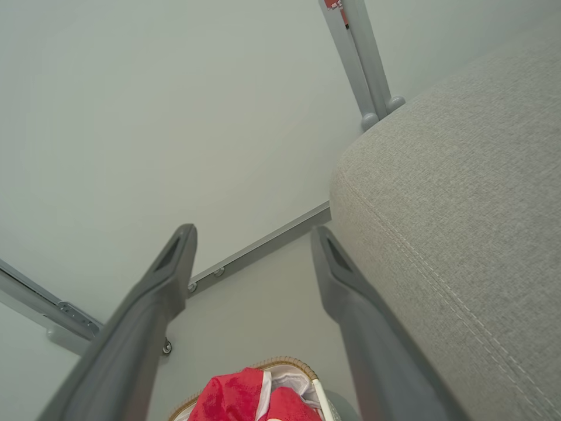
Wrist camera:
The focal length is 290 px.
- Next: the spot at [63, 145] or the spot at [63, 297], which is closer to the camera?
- The spot at [63, 145] is closest.
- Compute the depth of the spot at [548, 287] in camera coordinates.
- Close to 18.3 cm.
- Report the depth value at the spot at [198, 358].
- The spot at [198, 358] sits about 70.1 cm away.
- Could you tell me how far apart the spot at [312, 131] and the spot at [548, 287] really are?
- Around 54.7 cm, point to point.
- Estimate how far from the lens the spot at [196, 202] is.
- I'd say 69.7 cm.
